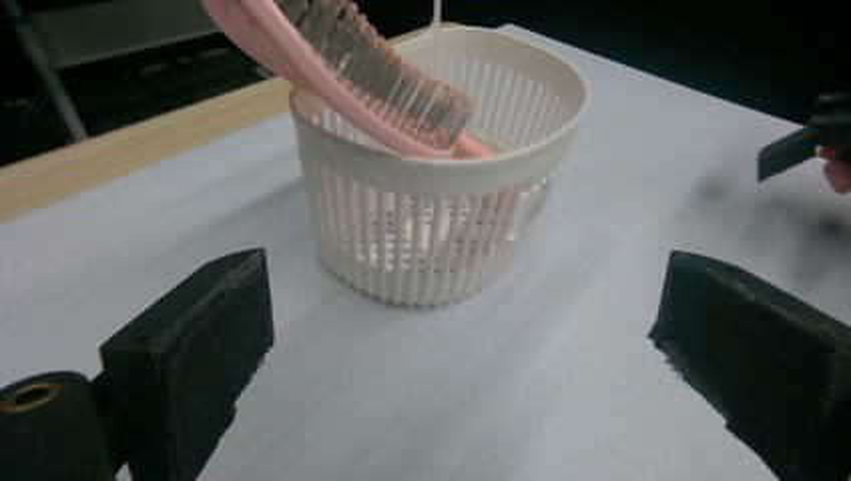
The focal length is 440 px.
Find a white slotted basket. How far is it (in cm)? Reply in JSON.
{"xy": [424, 221], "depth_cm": 19.7}
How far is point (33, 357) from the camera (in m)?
0.204
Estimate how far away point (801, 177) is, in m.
0.380
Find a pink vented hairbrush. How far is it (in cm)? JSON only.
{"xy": [314, 41], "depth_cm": 14.4}
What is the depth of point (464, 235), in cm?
20.4
